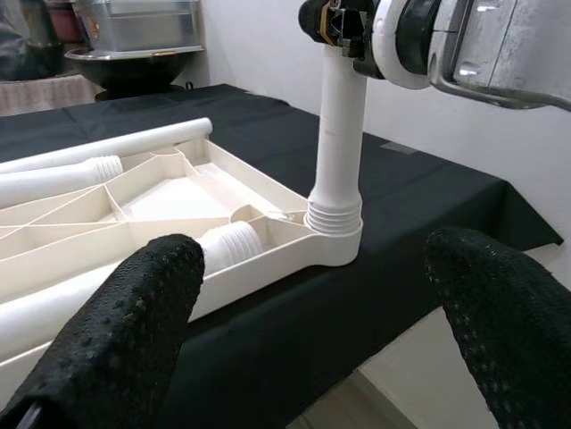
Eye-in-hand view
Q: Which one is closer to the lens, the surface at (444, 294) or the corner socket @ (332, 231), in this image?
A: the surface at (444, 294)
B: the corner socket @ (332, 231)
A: A: the surface at (444, 294)
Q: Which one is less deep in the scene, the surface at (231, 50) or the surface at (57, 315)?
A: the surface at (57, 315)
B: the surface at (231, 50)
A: A: the surface at (57, 315)
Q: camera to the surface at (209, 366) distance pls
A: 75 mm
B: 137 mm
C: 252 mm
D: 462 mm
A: C: 252 mm
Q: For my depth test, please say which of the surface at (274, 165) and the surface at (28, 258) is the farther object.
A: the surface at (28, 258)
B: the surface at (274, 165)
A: B: the surface at (274, 165)
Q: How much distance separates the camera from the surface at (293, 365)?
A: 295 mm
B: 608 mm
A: A: 295 mm
